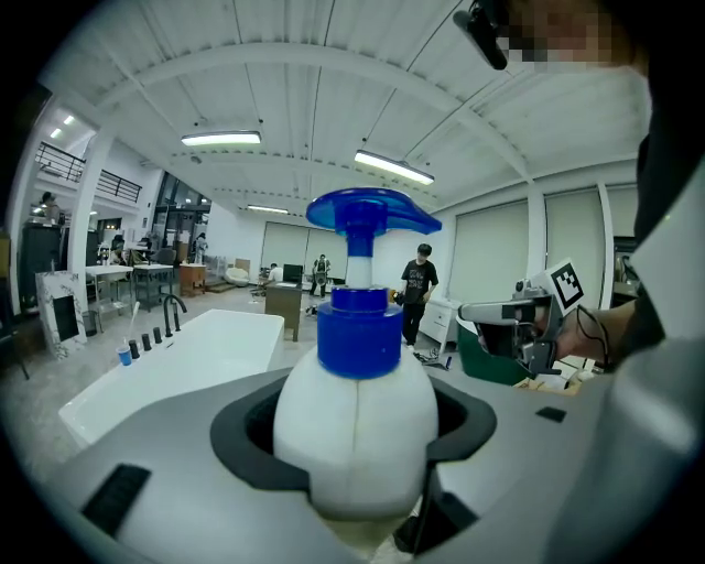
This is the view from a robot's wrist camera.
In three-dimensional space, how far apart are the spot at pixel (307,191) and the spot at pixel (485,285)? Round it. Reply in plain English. The real-world distance between the spot at pixel (307,191) and the spot at pixel (485,285) is approximately 438 centimeters.
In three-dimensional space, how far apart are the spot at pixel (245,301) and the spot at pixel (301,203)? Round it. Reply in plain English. The real-world distance between the spot at pixel (245,301) and the spot at pixel (301,203) is approximately 319 centimeters.
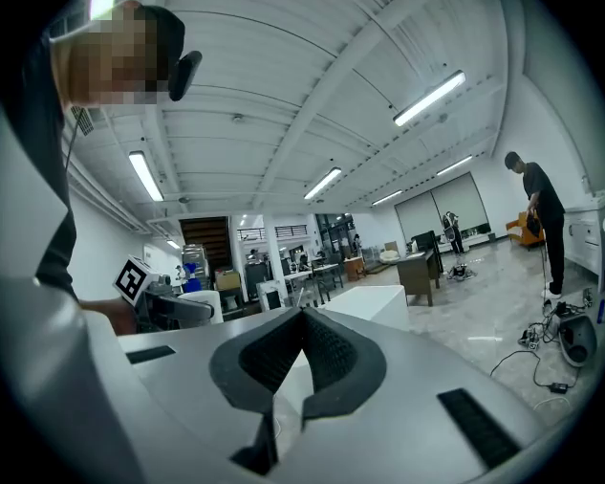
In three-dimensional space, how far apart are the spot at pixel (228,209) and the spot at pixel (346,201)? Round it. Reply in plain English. The real-world distance between the spot at pixel (228,209) and the spot at pixel (346,201) is approximately 390 centimeters.
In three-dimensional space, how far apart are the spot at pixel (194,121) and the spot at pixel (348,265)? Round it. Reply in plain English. The real-world distance between the spot at pixel (194,121) and the spot at pixel (348,265) is approximately 549 centimeters.
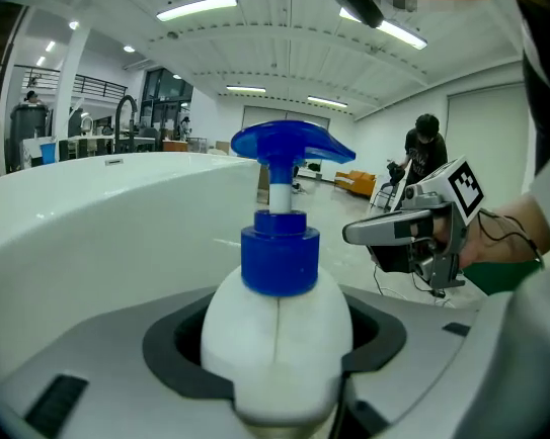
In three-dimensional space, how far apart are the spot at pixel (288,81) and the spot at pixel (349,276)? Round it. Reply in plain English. The real-world distance between the spot at pixel (288,81) and the spot at pixel (349,276) is approximately 493 centimeters.
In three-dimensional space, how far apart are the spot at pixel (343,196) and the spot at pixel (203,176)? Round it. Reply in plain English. The real-world distance between the spot at pixel (343,196) and the spot at pixel (203,176) is approximately 395 centimeters.
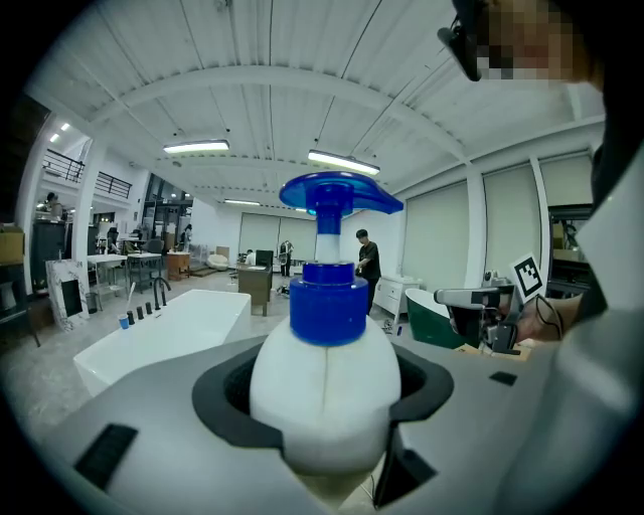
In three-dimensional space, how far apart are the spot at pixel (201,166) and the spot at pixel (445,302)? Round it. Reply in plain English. The real-world distance between the spot at pixel (201,166) and the spot at pixel (445,302) is approximately 408 centimeters.
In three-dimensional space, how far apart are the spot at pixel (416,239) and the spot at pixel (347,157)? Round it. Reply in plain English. The real-world distance between the spot at pixel (416,239) and the spot at pixel (347,157) is approximately 221 centimeters.
